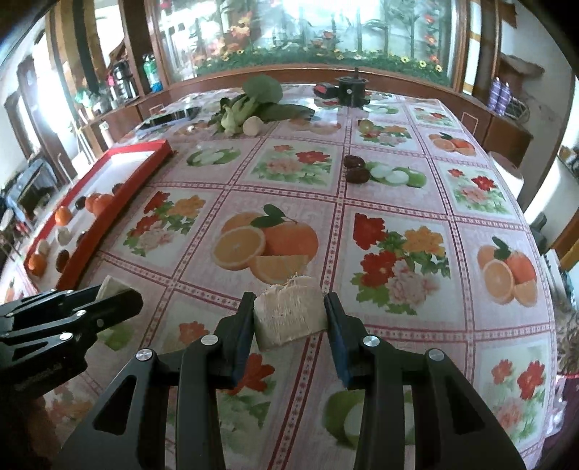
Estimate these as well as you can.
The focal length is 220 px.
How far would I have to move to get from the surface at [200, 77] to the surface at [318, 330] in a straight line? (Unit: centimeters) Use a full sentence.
From the surface at [200, 77] to the surface at [318, 330] it is 151.9cm.
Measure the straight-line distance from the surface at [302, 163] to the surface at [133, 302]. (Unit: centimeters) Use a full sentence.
The surface at [302, 163] and the surface at [133, 302] sit about 22.9cm from each other.
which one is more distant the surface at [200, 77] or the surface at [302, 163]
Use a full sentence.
Between the surface at [200, 77] and the surface at [302, 163], the more distant from the lens is the surface at [200, 77].
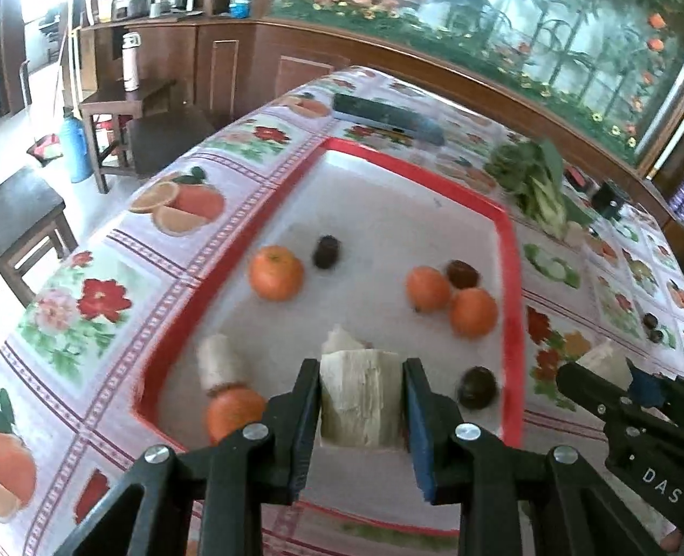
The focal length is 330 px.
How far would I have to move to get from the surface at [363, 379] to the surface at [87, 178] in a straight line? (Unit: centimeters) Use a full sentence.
From the surface at [363, 379] to the surface at [87, 178] it is 181.8cm.
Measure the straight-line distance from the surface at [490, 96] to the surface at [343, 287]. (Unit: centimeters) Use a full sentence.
The surface at [490, 96] and the surface at [343, 287] sit about 118.4cm from each other.
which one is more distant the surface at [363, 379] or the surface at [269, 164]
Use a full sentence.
Between the surface at [363, 379] and the surface at [269, 164], the more distant from the lens is the surface at [269, 164].
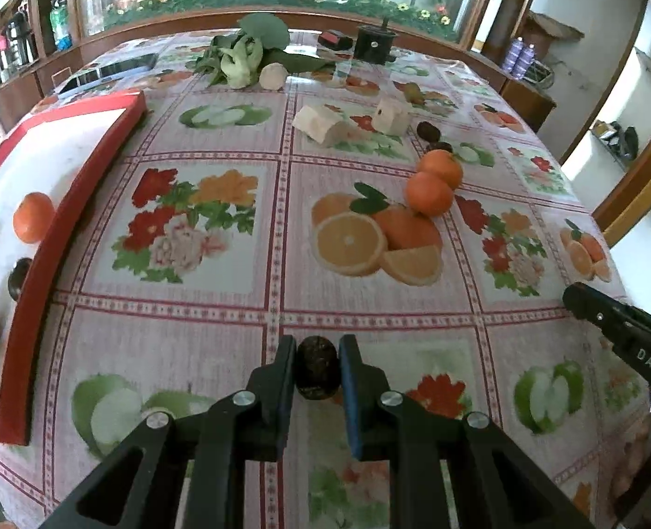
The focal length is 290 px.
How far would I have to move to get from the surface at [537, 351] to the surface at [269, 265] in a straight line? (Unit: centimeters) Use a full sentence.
From the surface at [537, 351] to the surface at [269, 265] it is 18.5cm.
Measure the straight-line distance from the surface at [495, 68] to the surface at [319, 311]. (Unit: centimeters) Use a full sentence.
The surface at [495, 68] and the surface at [319, 311] sit about 148.2cm from each other.
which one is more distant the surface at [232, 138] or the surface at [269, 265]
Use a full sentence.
Between the surface at [232, 138] and the surface at [269, 265], the more distant from the lens is the surface at [232, 138].
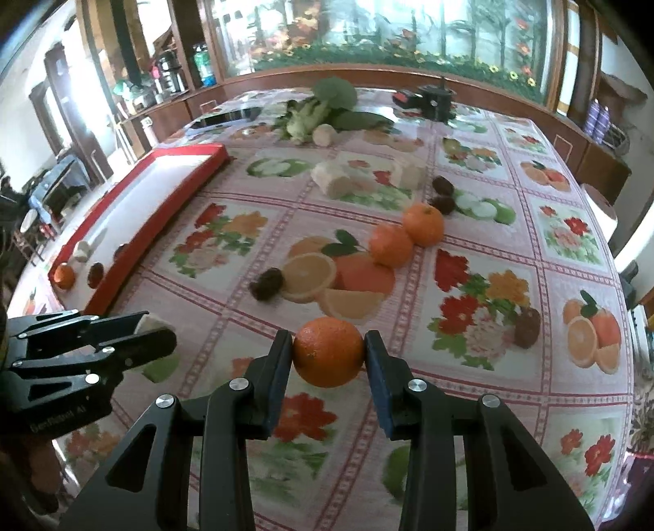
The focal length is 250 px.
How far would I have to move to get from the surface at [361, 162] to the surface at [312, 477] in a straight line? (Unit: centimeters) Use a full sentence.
From the surface at [361, 162] to the surface at [312, 477] it is 30.7cm.
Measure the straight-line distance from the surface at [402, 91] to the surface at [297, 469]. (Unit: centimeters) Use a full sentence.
The surface at [402, 91] and the surface at [297, 469] sit about 58.2cm from each other.
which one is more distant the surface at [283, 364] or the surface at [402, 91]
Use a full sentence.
Between the surface at [283, 364] and the surface at [402, 91], the more distant from the lens is the surface at [402, 91].
